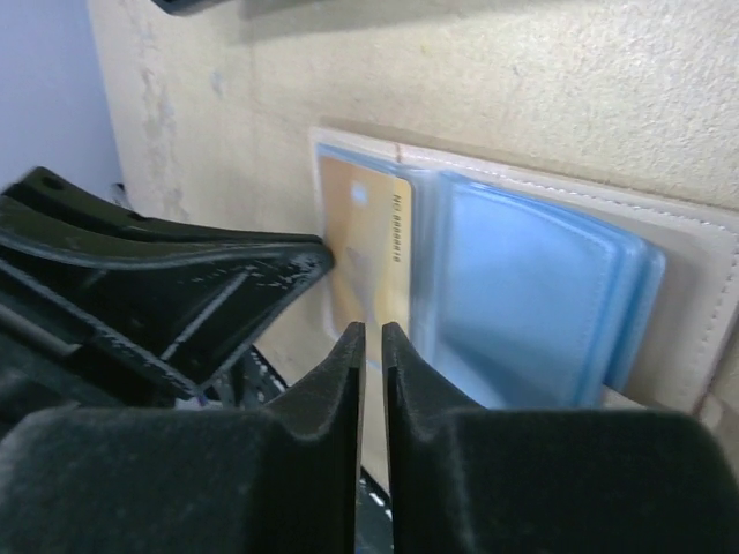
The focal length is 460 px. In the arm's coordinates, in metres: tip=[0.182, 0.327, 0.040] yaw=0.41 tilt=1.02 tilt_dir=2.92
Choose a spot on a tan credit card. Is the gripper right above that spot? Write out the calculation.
Tan credit card: at (367, 207)
Where the gripper would land: (427, 312)
Gap right in the picture ~ -0.035 m
Gap up in the picture ~ 0.033 m
Picture right, in the arm's axes = (cos(yaw), sin(yaw)) = (cos(0.41), sin(0.41)) = (0.917, 0.399)
Picture up, in the arm's axes = (-sin(yaw), cos(yaw)) = (-0.399, 0.917)
Move = gap right * picture right + gap up * picture up = -0.035 * (0.917, 0.399) + 0.033 * (-0.399, 0.917) = (-0.045, 0.016) m
Goal = tip + move = (0.182, 0.327) + (-0.045, 0.016) = (0.137, 0.343) m
Distance to move = sqrt((-0.045)**2 + 0.016**2) = 0.048 m
Lined up (within 0.02 m)? 0.048 >= 0.02, so no
